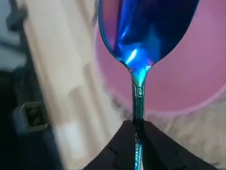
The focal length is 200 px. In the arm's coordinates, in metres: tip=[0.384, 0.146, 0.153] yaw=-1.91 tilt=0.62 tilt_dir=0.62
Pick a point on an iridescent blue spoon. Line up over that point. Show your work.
Iridescent blue spoon: at (146, 18)
Going straight down, the gripper lands at: (177, 114)
Gap right in the picture ≈ 0.009 m (measured in the arm's xy plane; from this camera angle, the point appears left of the landing spot)
Gap up in the picture ≈ 0.054 m
Picture right, in the arm's axes = (cos(yaw), sin(yaw)) = (cos(-1.91), sin(-1.91)) = (-0.333, -0.943)
Picture up, in the arm's axes = (-sin(yaw), cos(yaw)) = (0.943, -0.333)
Move = gap right × picture right + gap up × picture up = 0.009 × (-0.333, -0.943) + 0.054 × (0.943, -0.333) = (0.048, -0.026) m
New position = tip + move = (0.384, 0.146) + (0.048, -0.026) = (0.432, 0.120) m
Length of the move = √(0.048² + (-0.026)²) = 0.055 m
Lined up to begin with (within 0.02 m)? 0.055 ≥ 0.02, so no
